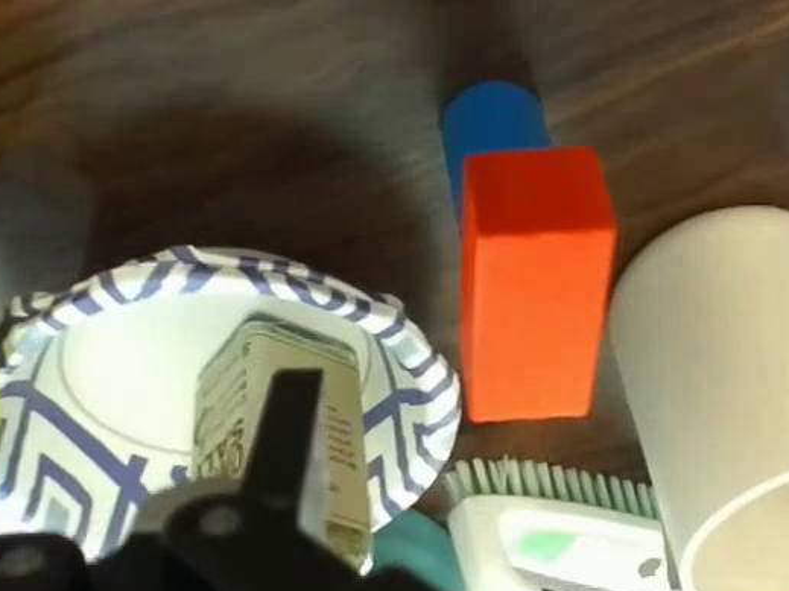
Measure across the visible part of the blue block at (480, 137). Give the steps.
True size ≈ 3.1 cm
Edge pixels: (445, 163), (537, 98)
Size in the image = sqrt((537 - 445)^2 + (163 - 98)^2) = 113 px
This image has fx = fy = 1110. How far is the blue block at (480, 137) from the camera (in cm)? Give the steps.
Distance = focal length * true size / size in the image = 1110 * 3.1 / 113 = 30.5 cm
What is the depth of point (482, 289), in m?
0.233
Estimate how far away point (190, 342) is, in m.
0.360
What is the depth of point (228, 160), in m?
0.318
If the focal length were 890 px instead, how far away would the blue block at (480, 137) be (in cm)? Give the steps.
Distance = focal length * true size / size in the image = 890 * 3.1 / 113 = 24.4 cm
